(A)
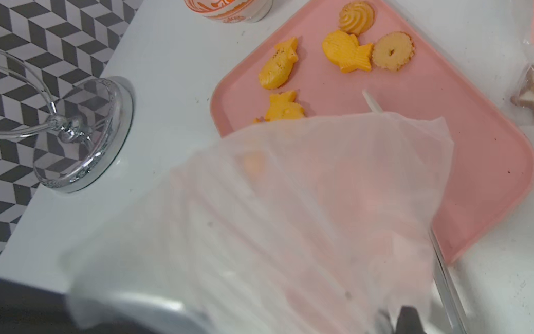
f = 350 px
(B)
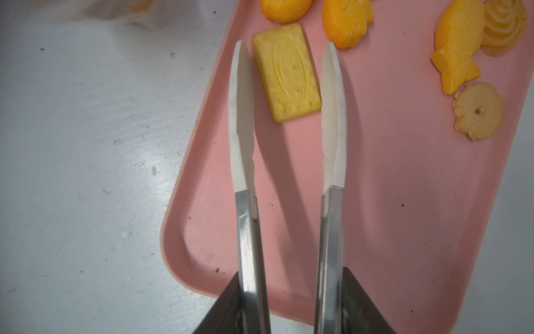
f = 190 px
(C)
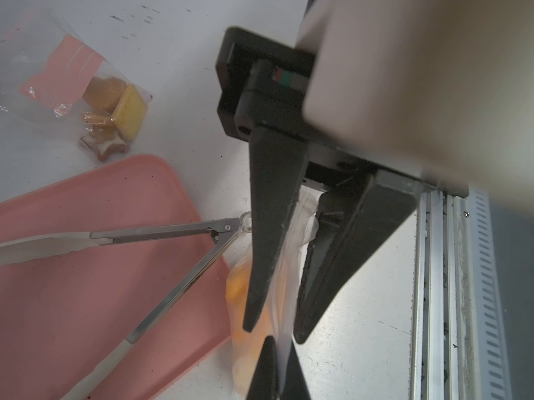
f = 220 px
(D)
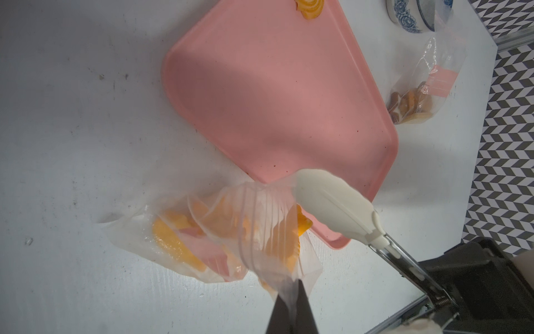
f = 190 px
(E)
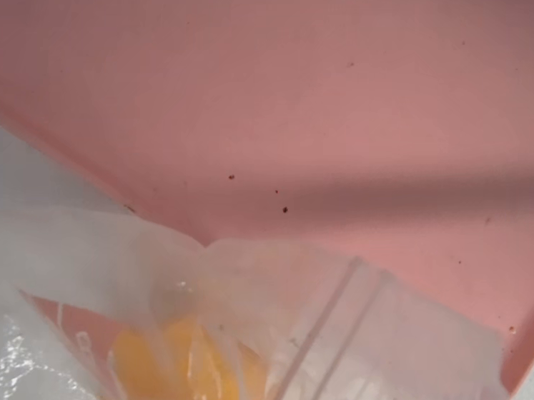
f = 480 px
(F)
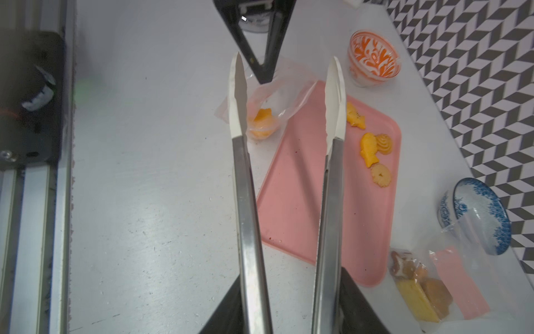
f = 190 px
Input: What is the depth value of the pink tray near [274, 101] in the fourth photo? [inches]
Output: 8.5
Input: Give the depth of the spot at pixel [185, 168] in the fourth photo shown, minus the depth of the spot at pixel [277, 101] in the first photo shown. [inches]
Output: -7.7
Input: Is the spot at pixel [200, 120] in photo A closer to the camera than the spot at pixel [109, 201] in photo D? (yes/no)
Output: No.
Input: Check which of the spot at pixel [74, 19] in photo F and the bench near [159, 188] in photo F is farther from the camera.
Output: spot at pixel [74, 19] in photo F
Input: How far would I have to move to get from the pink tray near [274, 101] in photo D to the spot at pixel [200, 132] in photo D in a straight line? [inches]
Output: 3.5
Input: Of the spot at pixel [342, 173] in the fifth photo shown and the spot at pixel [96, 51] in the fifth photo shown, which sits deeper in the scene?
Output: spot at pixel [342, 173] in the fifth photo shown
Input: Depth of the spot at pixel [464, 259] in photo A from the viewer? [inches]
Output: 9.2
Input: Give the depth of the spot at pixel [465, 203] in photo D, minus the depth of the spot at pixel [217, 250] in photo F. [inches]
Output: 13.6
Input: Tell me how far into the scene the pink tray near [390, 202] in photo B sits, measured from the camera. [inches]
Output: 5.7
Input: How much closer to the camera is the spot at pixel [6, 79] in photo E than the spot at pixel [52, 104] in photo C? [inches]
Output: 2.8
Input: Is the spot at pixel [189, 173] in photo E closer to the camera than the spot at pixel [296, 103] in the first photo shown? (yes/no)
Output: Yes.
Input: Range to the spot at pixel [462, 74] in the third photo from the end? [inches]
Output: 19.0
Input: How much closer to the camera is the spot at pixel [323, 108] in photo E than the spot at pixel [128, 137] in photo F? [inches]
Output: 2.9
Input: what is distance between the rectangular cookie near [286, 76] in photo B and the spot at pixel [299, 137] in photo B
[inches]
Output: 1.6
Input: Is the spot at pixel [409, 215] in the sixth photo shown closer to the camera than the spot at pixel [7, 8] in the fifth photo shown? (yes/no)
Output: No.
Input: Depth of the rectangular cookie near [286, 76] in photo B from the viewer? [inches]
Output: 5.1
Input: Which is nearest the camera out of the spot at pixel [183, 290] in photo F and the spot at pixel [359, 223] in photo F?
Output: spot at pixel [183, 290] in photo F
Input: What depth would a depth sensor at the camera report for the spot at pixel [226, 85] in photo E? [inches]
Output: 7.2
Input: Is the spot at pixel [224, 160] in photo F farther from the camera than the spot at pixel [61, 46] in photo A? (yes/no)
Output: No.
